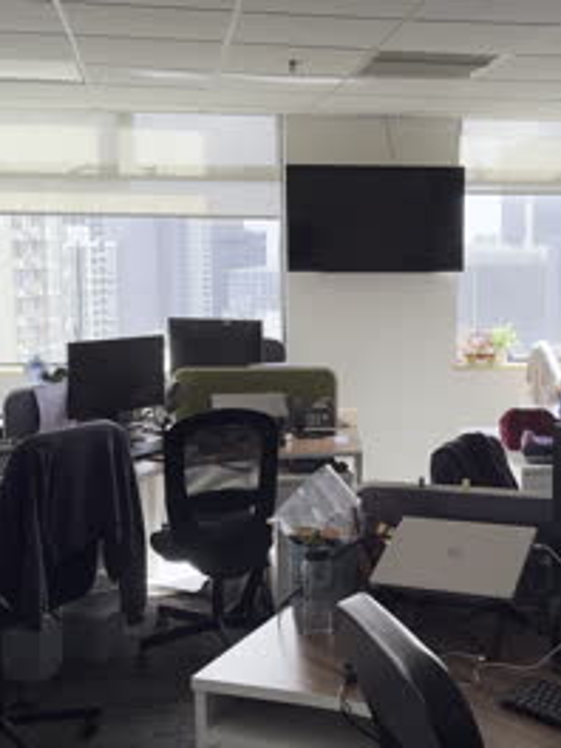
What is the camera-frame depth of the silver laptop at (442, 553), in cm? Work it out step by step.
Edges: (383, 549), (525, 565)
Actual size across the view ~ 31.7 cm
Apparent size = sqrt((525 - 383)**2 + (565 - 549)**2) = 143 px
Focal length ~ 960 px
Depth = focal length * actual size / apparent size = 960 * 31.7 / 143 = 212.8 cm
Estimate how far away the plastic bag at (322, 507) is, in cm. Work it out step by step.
Edges: (273, 515), (361, 515)
Actual size across the view ~ 21.4 cm
Apparent size = 361 - 273 = 88 px
Depth = focal length * actual size / apparent size = 960 * 21.4 / 88 = 233.5 cm
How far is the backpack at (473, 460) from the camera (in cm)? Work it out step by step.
Edges: (429, 473), (515, 478)
Actual size across the view ~ 28.4 cm
Apparent size = sqrt((515 - 429)**2 + (478 - 473)**2) = 86 px
Depth = focal length * actual size / apparent size = 960 * 28.4 / 86 = 317.0 cm
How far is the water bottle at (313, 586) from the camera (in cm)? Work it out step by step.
Edges: (315, 551), (315, 636)
Actual size across the view ~ 19.4 cm
Apparent size = 636 - 551 = 85 px
Depth = focal length * actual size / apparent size = 960 * 19.4 / 85 = 219.1 cm
